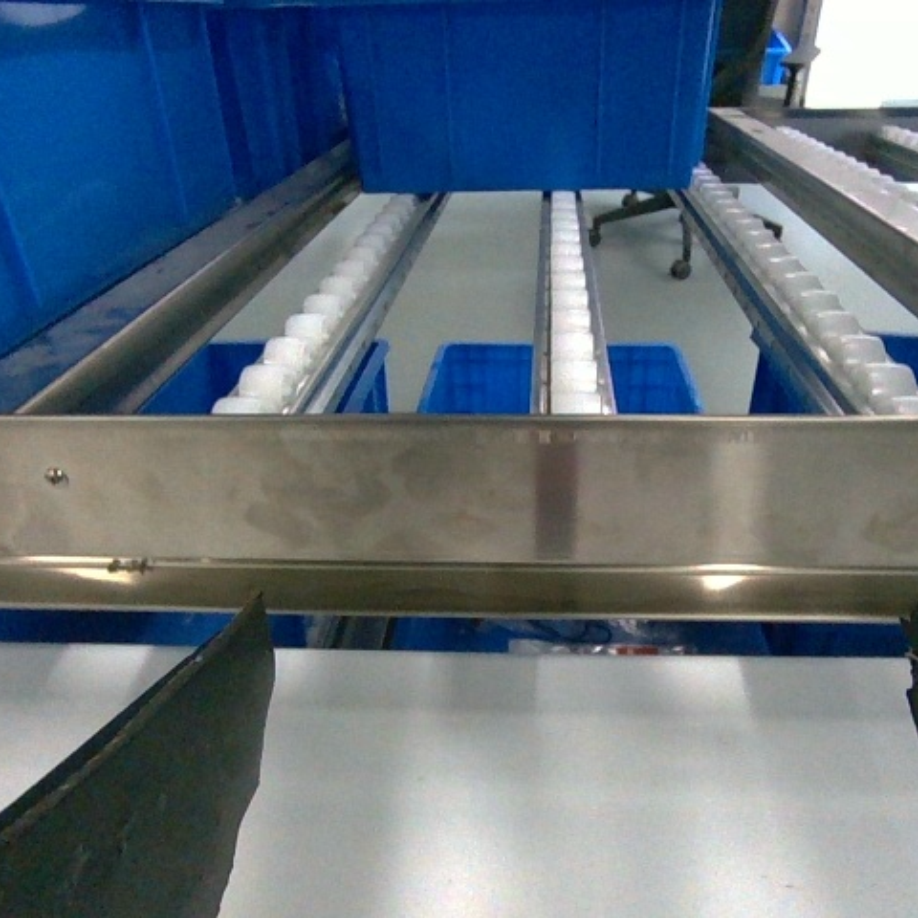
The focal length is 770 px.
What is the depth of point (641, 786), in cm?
35.1
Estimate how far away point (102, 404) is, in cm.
34.9
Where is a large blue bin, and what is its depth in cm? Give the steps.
Pixel: (473, 94)
Endpoints: (347, 96), (708, 96)
Size in the image = 708 - 347 = 361 px
Physical size ≈ 32.8 cm
Distance = focal length * physical size / size in the image = 770 * 32.8 / 361 = 70.0 cm
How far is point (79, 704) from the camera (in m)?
0.393
